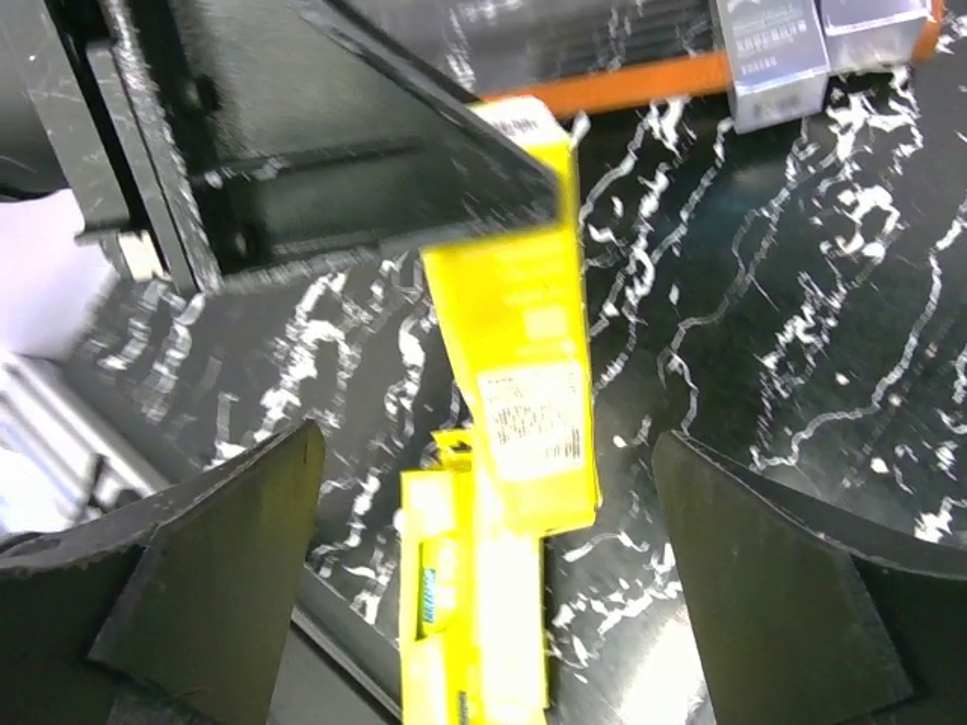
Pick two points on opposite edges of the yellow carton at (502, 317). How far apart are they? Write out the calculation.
True size ≈ 4.2 cm
Edge pixels: (440, 322), (583, 312)
Size in the image = √((583 − 440)² + (322 − 312)²) = 143 px
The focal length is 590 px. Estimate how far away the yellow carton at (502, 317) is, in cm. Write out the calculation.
Depth = focal length × true size ÷ size in the image = 590 × 4.2 ÷ 143 = 17.3 cm
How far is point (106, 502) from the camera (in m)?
0.509
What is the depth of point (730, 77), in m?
0.312
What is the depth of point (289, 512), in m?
0.128
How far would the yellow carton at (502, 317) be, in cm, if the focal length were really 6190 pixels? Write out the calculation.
Depth = focal length × true size ÷ size in the image = 6190 × 4.2 ÷ 143 = 181.8 cm
